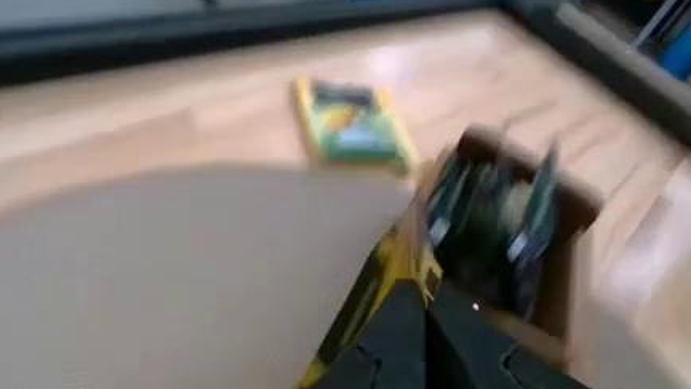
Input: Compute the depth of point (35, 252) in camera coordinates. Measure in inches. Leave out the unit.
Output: 7.4
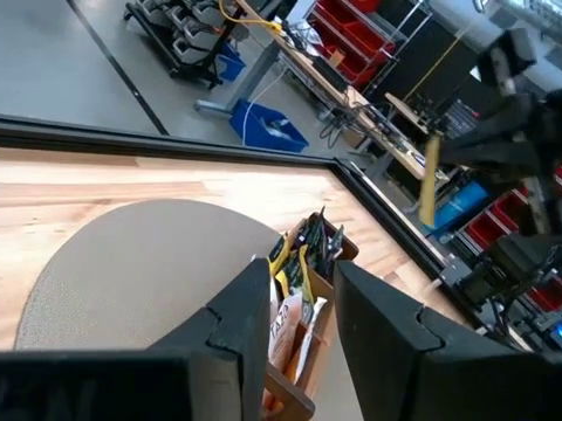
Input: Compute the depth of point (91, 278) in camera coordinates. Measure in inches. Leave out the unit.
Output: 10.6
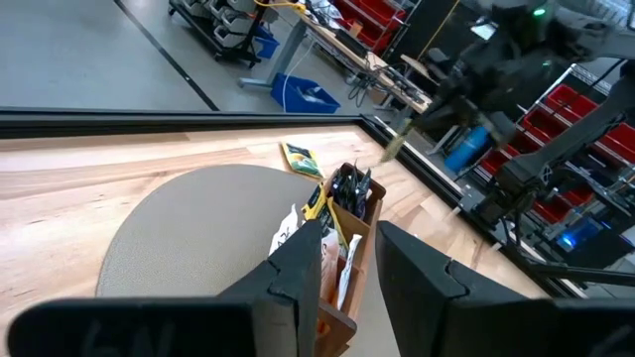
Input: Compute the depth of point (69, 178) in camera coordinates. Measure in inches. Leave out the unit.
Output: 10.7
